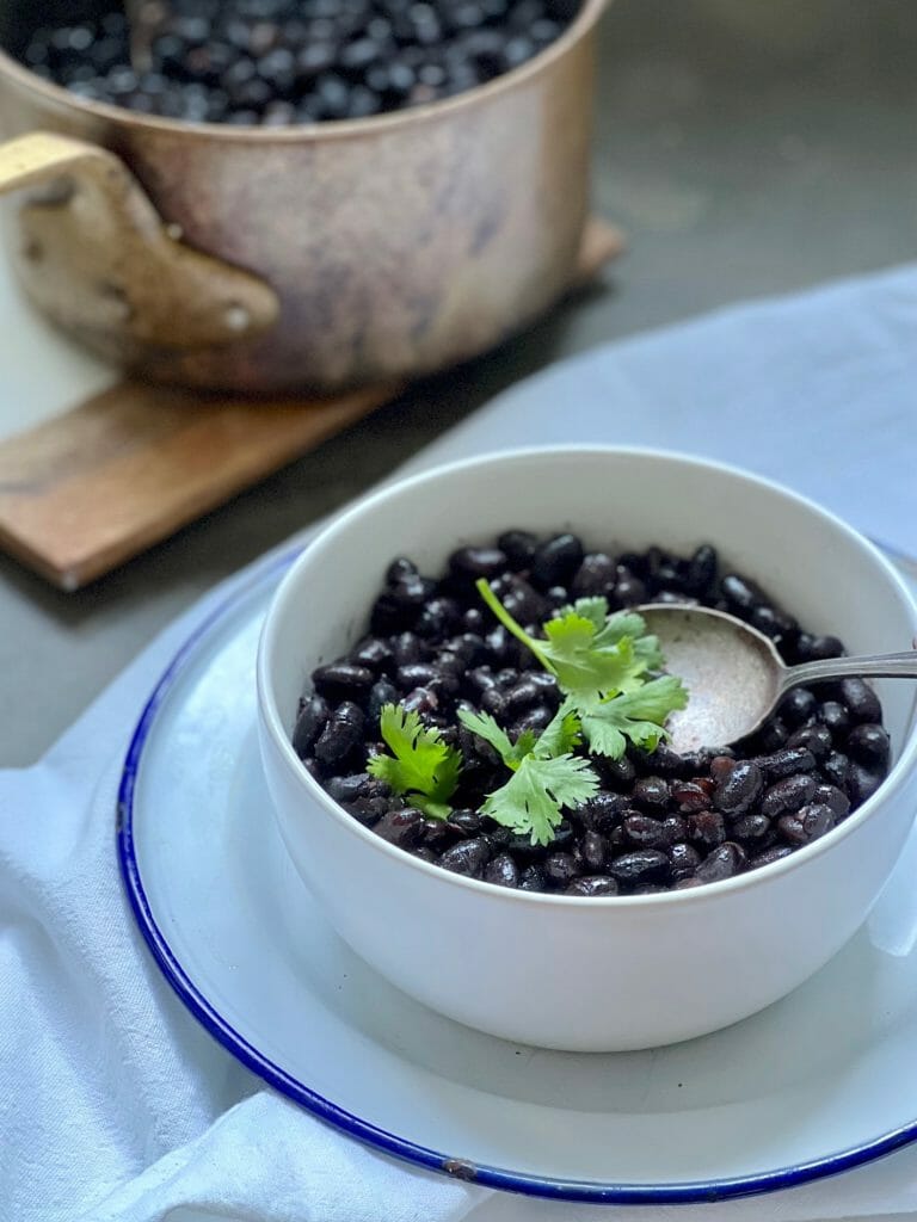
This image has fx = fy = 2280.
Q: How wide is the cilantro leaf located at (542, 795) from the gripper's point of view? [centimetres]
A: 2.1 cm
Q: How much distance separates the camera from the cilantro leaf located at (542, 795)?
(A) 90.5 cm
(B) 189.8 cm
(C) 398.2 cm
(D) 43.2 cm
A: D
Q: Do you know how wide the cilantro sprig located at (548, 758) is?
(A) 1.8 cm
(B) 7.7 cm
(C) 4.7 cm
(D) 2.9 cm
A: C
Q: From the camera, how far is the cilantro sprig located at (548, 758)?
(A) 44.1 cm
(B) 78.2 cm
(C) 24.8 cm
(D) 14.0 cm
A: A
